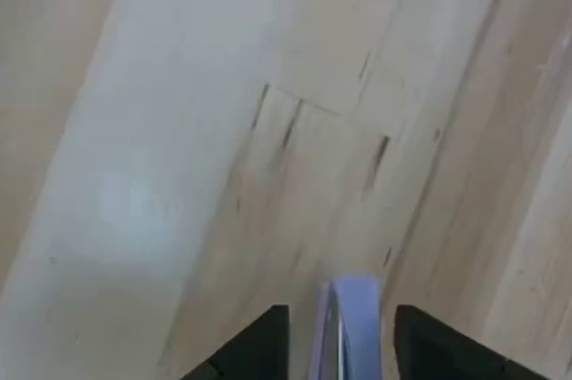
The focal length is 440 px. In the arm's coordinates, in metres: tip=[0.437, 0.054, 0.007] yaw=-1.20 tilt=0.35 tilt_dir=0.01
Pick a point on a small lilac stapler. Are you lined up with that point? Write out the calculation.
Small lilac stapler: at (341, 353)
Spot straight below the gripper: (345, 322)
Error right in the picture ≈ -0.002 m
Error up in the picture ≈ -0.007 m
Picture right, in the arm's axes = (cos(yaw), sin(yaw)) = (cos(-1.20), sin(-1.20)) = (0.362, -0.932)
Picture up, in the arm's axes = (-sin(yaw), cos(yaw)) = (0.932, 0.362)
Move = error right * picture right + error up * picture up = -0.002 * (0.362, -0.932) + (-0.007) * (0.932, 0.362) = (-0.007, -0.001) m
New position = tip + move = (0.437, 0.054) + (-0.007, -0.001) = (0.430, 0.053) m
Length of the move = sqrt((-0.007)^2 + (-0.001)^2) = 0.007 m
Lined up (within 0.02 m)? 0.007 < 0.02, so yes
